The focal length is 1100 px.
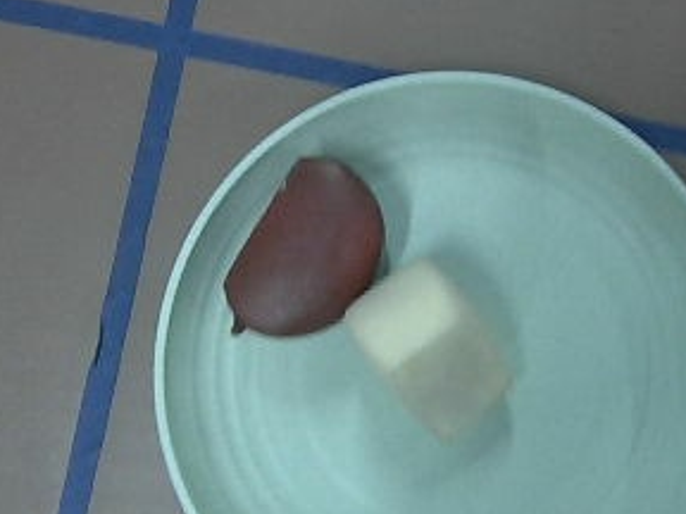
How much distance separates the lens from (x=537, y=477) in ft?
1.26

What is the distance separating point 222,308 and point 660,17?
0.19 metres

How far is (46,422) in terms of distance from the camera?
402 mm

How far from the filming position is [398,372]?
0.34 meters

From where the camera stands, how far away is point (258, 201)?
1.247 ft

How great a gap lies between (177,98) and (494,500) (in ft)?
0.60

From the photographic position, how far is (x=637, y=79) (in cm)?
39.4

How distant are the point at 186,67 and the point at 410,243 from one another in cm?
10.3

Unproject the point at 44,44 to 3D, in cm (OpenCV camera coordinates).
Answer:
(-10.7, -7.7, 41.2)

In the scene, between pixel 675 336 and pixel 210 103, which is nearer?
pixel 675 336

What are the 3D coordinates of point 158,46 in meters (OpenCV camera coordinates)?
(-0.066, -0.076, 0.409)

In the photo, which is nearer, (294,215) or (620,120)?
(294,215)

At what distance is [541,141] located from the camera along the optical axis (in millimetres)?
387

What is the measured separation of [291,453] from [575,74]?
0.17 metres

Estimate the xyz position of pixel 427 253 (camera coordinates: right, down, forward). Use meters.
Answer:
(0.030, -0.001, 0.392)

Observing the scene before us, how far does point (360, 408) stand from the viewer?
0.39 m

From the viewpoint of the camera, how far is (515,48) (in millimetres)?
399

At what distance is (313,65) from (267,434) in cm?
13.3

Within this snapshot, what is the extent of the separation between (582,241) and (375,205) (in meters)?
0.08

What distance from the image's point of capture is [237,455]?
387 mm
